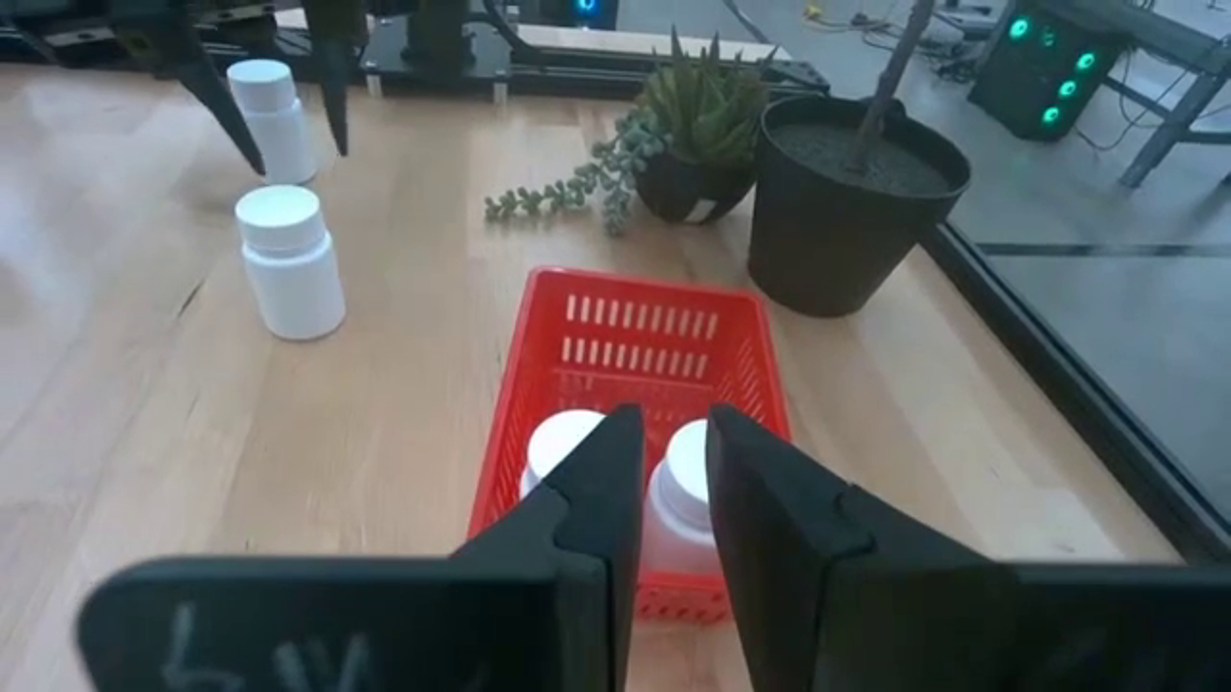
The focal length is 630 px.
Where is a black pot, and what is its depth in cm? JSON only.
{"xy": [835, 229], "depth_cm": 34.0}
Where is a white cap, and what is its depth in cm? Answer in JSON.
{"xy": [262, 85], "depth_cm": 37.9}
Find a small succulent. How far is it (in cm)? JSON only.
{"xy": [695, 114], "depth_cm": 38.5}
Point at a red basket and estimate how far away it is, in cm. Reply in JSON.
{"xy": [656, 345], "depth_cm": 32.0}
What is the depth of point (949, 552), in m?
0.061
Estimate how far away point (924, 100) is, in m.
3.123
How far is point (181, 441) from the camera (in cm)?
27.2
